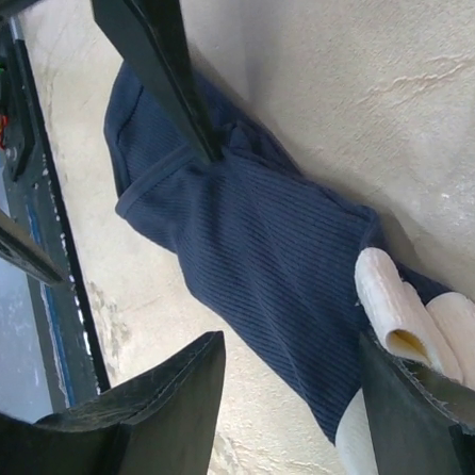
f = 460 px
Prompt: Distance, please: fingertips to the navy fabric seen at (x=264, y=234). (in centimetres) Return JSON.
Response: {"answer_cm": 4.7}

